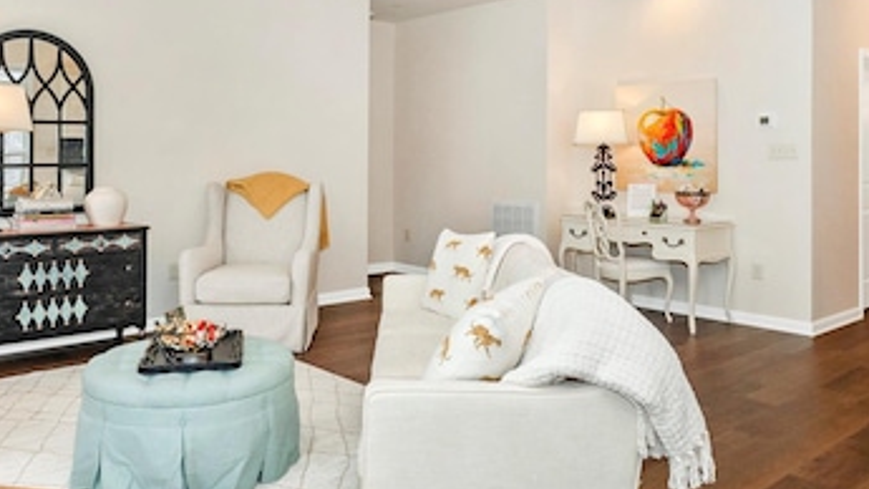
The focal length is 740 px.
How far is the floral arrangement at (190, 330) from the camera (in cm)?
282.4
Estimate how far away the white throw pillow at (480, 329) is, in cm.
215.3
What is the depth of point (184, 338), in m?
2.80
